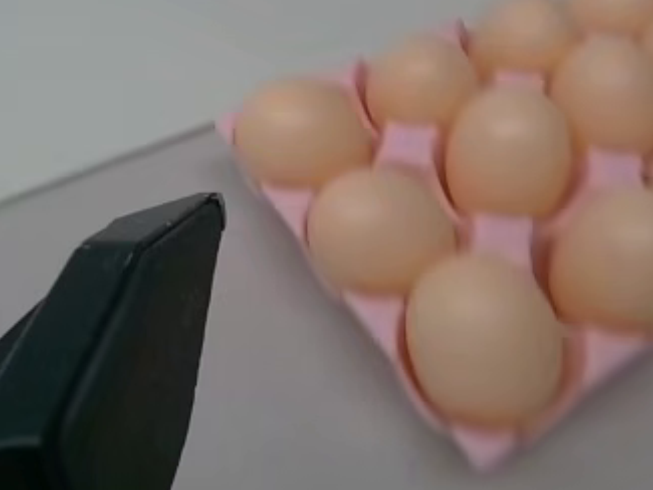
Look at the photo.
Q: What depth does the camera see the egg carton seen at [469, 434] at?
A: I'd say 19.2 cm.
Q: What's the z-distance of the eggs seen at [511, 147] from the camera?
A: 22.7 cm from the camera.
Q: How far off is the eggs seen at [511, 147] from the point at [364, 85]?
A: It comes to 5.7 cm.
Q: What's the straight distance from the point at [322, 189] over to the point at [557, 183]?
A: About 7.1 cm apart.
